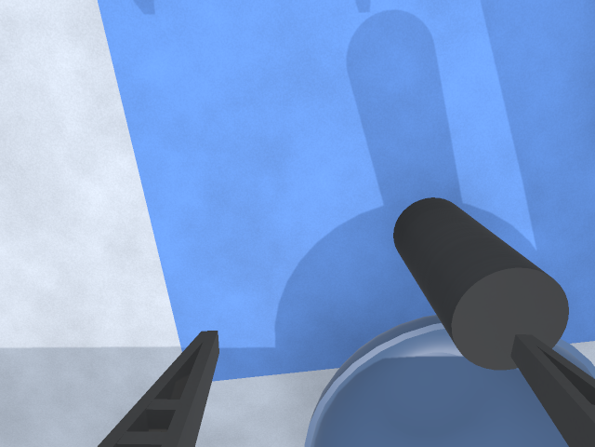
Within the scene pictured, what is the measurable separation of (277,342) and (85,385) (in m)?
0.113

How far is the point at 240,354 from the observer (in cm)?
23.3

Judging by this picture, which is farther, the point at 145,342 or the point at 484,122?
the point at 145,342

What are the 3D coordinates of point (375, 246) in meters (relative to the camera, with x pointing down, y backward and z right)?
(0.012, -0.214, 0.039)

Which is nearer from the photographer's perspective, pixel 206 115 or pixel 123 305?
pixel 206 115

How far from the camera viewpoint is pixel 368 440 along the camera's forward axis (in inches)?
9.56

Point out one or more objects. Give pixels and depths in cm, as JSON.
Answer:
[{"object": "cylinder", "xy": [478, 283], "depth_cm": 12.9}, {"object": "bowl", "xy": [430, 397], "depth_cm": 23.8}]

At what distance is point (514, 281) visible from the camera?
129 mm

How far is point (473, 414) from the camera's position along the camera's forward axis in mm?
242

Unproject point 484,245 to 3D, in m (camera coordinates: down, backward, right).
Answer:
(0.008, -0.146, 0.064)

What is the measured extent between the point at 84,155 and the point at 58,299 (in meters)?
0.080

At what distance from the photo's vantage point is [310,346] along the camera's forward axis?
23.2cm

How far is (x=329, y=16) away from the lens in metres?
0.181

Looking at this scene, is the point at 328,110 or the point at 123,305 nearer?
the point at 328,110

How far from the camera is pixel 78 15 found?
18.0 centimetres

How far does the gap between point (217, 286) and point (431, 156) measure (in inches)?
4.92

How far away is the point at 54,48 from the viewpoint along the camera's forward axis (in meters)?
0.184

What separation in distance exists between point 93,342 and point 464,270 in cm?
19.6
